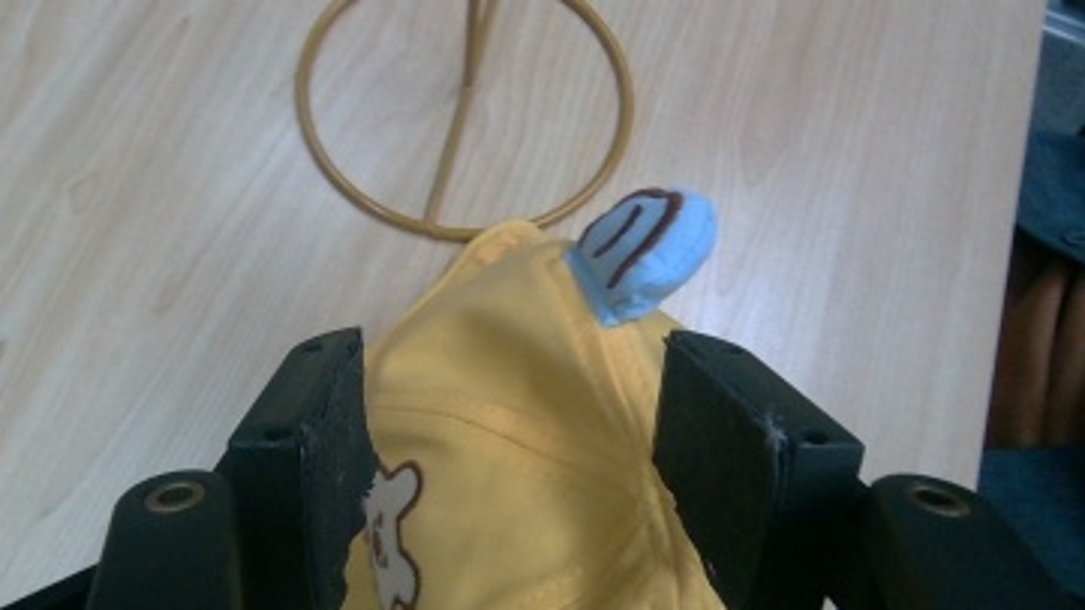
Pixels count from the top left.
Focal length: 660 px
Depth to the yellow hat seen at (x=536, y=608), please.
Estimated at 14.8 cm.

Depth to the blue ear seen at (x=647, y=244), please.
Estimated at 15.3 cm.

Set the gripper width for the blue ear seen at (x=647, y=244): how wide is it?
I'd say 3.6 cm.

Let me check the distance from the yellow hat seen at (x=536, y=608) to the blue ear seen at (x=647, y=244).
Just about 8.8 cm.

